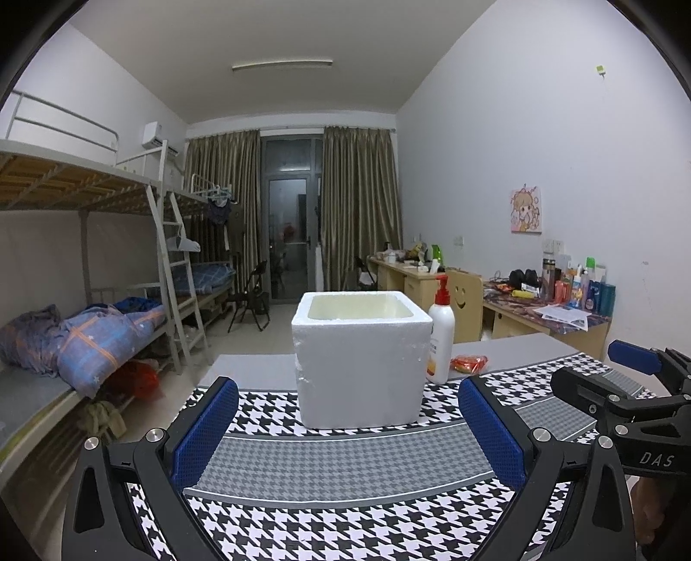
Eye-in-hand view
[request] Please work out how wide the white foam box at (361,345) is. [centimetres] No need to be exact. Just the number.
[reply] 17
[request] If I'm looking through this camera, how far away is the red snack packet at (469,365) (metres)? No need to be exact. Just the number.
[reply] 0.48
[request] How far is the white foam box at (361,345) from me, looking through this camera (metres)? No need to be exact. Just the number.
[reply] 0.31
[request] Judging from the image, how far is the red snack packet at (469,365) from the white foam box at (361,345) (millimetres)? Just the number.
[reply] 292
